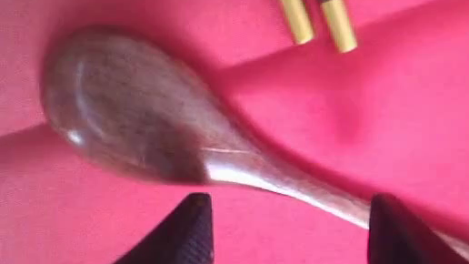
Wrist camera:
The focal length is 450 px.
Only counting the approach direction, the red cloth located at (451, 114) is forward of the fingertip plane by 2.9 centimetres.
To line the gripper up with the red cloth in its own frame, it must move 2.1 centimetres up.
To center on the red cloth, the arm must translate right.
